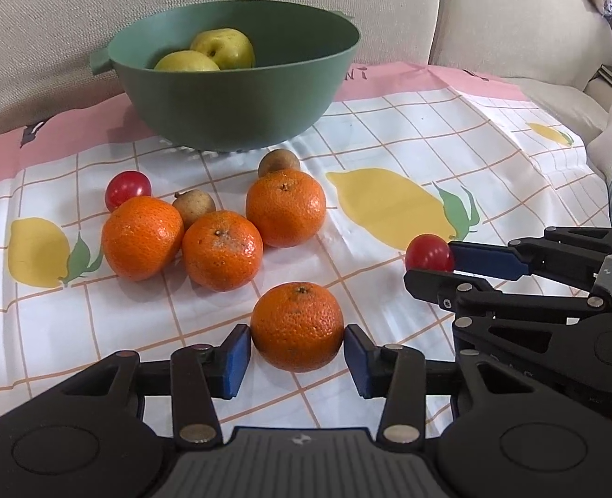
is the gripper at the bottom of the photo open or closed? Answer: open, with its jaws around an orange fruit
distance the tomato at (428,252) and the green bowl at (233,93) Answer: 143 mm
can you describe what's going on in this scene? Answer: two black grippers are reaching over a white tablecloth with a grid pattern and printed lemons, one at an orange citrus fruit and the other at a small red round fruit. a few more orange fruits, another small red one and a couple of brown nut-like things sit nearby. behind them is a green bowl with yellowish-green fruit, and there's a light-colored couch in the background.
farther from camera: the surface at (469,342) or the green bowl at (233,93)? Answer: the green bowl at (233,93)
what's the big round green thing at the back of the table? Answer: it's a green bowl with some yellowish-green fruit in it.
State how much farther from the camera the surface at (429,181) is than the surface at (145,319). Answer: 95 mm
